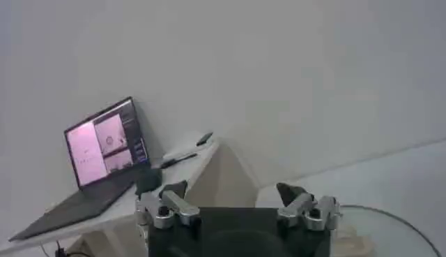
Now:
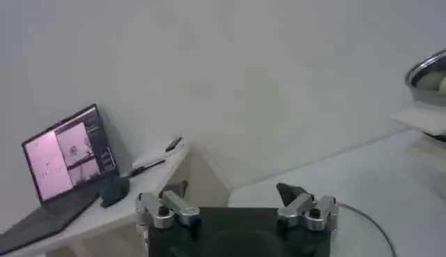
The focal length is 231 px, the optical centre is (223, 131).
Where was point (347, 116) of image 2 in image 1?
[390, 117]
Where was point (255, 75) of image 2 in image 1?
[291, 72]
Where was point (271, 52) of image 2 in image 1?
[309, 48]
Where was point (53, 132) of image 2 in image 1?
[91, 122]
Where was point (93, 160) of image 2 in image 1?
[127, 151]
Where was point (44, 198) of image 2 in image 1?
[82, 183]
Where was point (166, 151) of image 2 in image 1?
[197, 145]
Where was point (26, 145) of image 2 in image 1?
[68, 133]
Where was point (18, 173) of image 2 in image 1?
[60, 159]
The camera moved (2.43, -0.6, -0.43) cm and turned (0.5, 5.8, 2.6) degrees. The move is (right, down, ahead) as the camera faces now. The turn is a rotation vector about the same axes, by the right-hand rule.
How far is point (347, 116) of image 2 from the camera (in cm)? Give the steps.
Same point in image 1: (390, 117)
Lens distortion: small
With the camera's turn undone = (390, 117) rotated by (-0.5, -5.8, -2.6) degrees = (356, 113)
Parallax in x = 356 − 347 = 9 px, too small to triangulate
Estimated depth ≈ 66.0 cm
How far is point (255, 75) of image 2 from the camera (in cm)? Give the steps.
Same point in image 1: (291, 72)
Lens distortion: small
With the camera's turn undone = (291, 72) rotated by (-0.5, -5.8, -2.6) degrees = (264, 73)
Parallax in x = 264 − 255 = 9 px, too small to triangulate
Estimated depth ≈ 67.6 cm
